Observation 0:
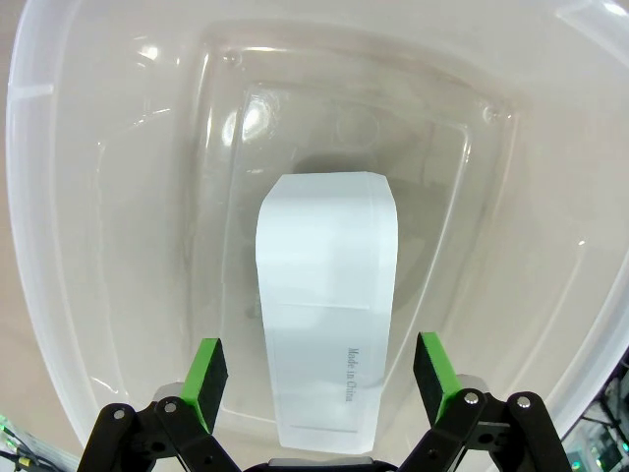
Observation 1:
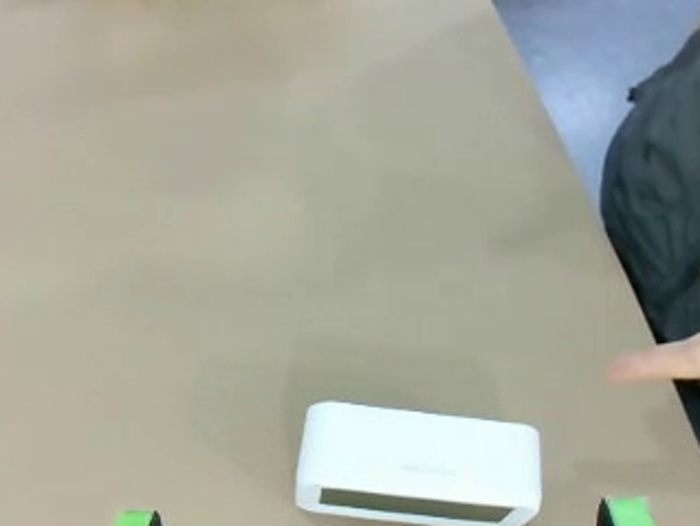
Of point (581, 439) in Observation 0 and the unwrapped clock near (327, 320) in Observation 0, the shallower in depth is the unwrapped clock near (327, 320) in Observation 0.
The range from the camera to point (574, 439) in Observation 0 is 1510mm.
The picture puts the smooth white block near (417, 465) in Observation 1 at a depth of 419mm.
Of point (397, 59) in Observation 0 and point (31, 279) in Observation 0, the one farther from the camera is point (397, 59) in Observation 0.
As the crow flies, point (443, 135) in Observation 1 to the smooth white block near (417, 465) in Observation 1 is 303mm.
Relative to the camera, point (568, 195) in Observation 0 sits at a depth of 168mm.
